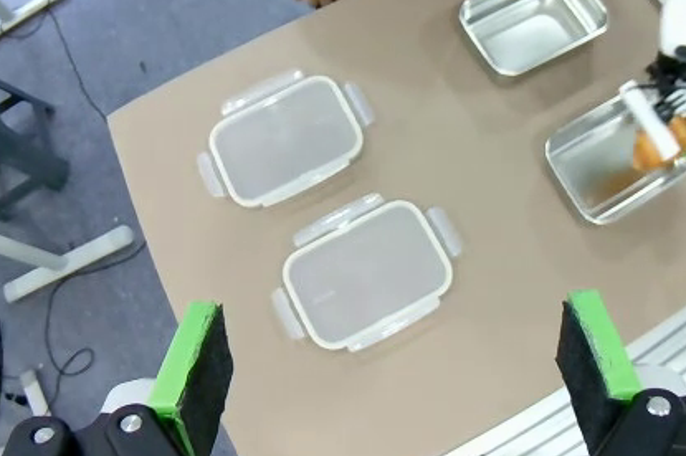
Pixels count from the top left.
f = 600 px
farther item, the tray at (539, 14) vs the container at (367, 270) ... tray
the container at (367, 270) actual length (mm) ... 238
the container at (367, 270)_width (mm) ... 166
